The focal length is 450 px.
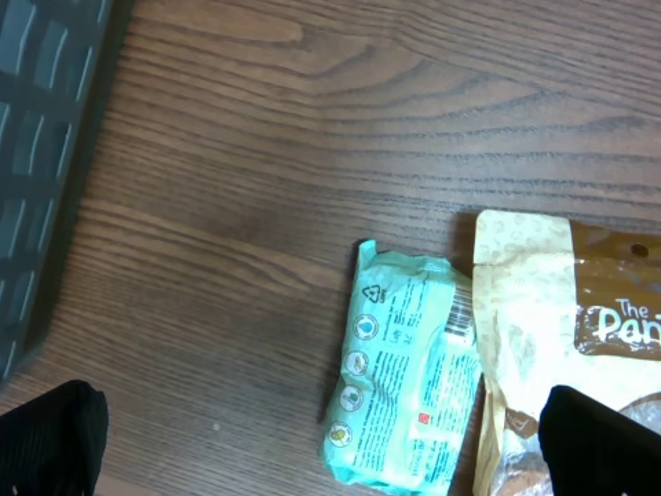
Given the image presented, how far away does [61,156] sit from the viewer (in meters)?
0.203

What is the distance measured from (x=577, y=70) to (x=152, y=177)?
0.239m

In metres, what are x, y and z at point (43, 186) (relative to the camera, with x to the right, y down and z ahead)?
(-0.129, -0.028, 0.196)

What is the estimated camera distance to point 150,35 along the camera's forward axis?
0.805ft

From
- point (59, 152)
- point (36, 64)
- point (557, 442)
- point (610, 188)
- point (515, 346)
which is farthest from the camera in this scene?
point (610, 188)

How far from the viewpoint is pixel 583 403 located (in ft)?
0.274

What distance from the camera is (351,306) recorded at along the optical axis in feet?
0.778

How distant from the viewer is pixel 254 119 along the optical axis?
247 millimetres

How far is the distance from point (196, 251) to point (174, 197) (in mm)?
33

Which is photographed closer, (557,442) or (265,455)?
(557,442)

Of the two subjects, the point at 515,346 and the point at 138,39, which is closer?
the point at 515,346

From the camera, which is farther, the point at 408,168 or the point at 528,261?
the point at 408,168

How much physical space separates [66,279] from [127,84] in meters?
0.118

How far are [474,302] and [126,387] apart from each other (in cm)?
20.5

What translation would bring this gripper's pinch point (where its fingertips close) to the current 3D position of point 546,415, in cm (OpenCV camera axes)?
(4.9, 0.1, 0.0)

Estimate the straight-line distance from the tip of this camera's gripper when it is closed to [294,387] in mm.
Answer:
170

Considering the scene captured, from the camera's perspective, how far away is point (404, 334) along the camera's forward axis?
0.227 metres

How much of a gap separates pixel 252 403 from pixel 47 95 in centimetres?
18.7

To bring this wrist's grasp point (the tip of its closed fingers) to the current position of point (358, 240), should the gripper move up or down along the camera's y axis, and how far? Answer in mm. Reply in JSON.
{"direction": "up", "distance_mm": 38}

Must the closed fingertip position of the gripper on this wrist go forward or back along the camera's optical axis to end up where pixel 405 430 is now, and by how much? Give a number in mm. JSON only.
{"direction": "forward", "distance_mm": 133}

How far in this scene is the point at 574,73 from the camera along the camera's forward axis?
9.41 inches

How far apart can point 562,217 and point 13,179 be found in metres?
0.262

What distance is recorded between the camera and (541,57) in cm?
23.9

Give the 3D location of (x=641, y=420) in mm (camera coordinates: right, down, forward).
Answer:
(144, 80, 210)

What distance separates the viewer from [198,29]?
0.802ft

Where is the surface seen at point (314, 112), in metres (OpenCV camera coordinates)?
(-0.009, -0.074, 0.245)

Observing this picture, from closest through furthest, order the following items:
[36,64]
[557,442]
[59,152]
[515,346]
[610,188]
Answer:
[557,442], [36,64], [59,152], [515,346], [610,188]
